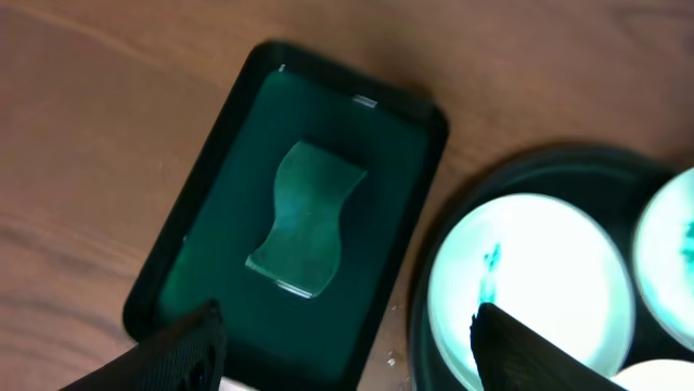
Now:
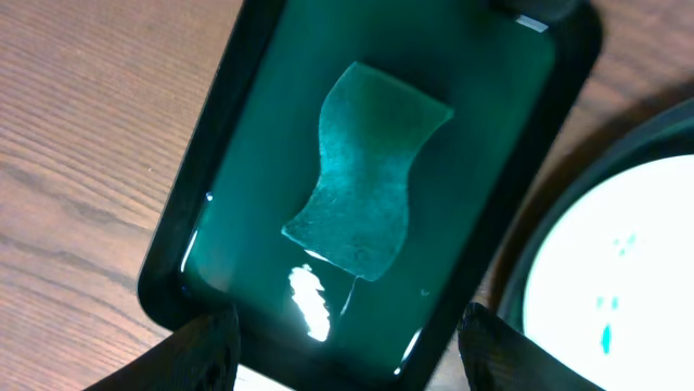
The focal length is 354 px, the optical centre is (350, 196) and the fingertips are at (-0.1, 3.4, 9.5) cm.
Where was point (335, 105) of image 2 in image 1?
[286, 169]
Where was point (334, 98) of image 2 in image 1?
[285, 164]
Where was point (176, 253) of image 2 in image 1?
[155, 287]
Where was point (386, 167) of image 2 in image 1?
[323, 211]
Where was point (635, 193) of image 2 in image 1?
[492, 220]
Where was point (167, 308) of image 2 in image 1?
[145, 331]
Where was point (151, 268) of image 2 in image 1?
[135, 297]
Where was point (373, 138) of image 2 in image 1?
[314, 191]
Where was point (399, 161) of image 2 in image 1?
[332, 206]
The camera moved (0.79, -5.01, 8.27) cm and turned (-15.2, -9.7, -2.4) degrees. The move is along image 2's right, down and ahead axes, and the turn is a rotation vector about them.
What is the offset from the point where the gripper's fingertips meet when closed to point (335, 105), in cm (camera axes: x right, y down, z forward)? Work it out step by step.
Same point in image 1: (286, 169)
Lens distortion: small
Without the rotation = (286, 169) rotated by (15.2, 9.7, 2.4) degrees = (348, 70)
Disparity in y = 70 - 105 = -35 px
Pixels from centre = 70 - 196 = -126 px
Depth = (focal length · move down - pixels from centre · move ahead) / disparity = (354 · (-5.01) - (-126) · 8.27) / (-35) = (-1773.54 - (-1042.02)) / (-35) = -731.52 / (-35) = 20.9 cm
Right of the camera = (x - centre x) · depth / focal length = (335 - 350) · 20.9 / 354 = -0.9 cm
Down from the camera = (y - centre y) · depth / focal length = (105 - 196) · 20.9 / 354 = -5.4 cm
From the fingertips = (right, down, depth) - fingertips = (-0.9, -5.4, 20.9) - (-0.1, 3.4, 9.5) = (-0.8, -8.8, 11.4) cm
Between the fingers? no
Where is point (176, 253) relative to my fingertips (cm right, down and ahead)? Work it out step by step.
Same point in image 1: (155, 287)
Lens distortion: small
Without the rotation = (155, 287) rotated by (15.2, 9.7, 2.4) degrees = (230, 182)
Disparity in y = 182 - 253 = -71 px
Pixels from centre = 182 - 196 = -14 px
Depth = (focal length · move down - pixels from centre · move ahead) / disparity = (354 · (-5.01) - (-14) · 8.27) / (-71) = (-1773.54 - (-115.78)) / (-71) = -1657.76 / (-71) = 23.3 cm
Right of the camera = (x - centre x) · depth / focal length = (176 - 350) · 23.3 / 354 = -11.5 cm
Down from the camera = (y - centre y) · depth / focal length = (253 - 196) · 23.3 / 354 = 3.8 cm
From the fingertips = (right, down, depth) - fingertips = (-11.5, 3.8, 23.3) - (-0.1, 3.4, 9.5) = (-11.4, 0.4, 13.8) cm
Between the fingers? no
